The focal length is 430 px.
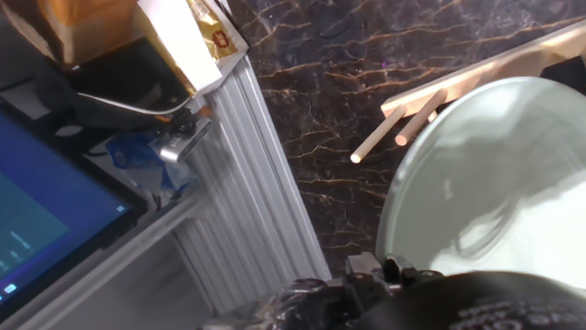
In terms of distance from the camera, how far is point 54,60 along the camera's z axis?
510 millimetres

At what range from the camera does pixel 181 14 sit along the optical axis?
0.48 metres

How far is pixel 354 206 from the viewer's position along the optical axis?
21.37 inches

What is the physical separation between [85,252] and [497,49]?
433 millimetres

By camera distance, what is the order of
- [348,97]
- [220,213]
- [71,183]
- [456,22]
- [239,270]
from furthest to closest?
[239,270], [220,213], [71,183], [348,97], [456,22]

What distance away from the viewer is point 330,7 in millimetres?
422

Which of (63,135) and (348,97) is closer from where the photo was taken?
(348,97)

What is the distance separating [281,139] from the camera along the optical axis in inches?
22.04

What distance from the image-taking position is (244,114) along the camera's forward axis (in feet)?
1.91

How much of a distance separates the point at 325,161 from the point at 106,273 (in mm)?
367

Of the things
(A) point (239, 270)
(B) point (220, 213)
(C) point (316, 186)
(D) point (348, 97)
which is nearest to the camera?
(D) point (348, 97)

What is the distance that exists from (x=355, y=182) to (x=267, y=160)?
14.1 centimetres

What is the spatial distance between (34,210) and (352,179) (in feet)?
1.16

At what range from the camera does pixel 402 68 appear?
0.41m

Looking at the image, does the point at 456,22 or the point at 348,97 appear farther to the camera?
the point at 348,97

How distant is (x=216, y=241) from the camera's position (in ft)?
2.69

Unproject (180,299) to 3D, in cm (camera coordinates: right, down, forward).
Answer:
(-30.0, 35.8, 116.6)

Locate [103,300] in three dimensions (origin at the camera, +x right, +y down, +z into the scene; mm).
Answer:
(-454, 324, 1054)

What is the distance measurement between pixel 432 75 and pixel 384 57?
4.9 cm

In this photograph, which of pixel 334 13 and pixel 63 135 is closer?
pixel 334 13

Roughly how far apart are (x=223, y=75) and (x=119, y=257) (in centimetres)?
33.2

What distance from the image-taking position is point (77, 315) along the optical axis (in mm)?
1014

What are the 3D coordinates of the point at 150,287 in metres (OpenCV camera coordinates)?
(-0.365, 0.312, 1.124)
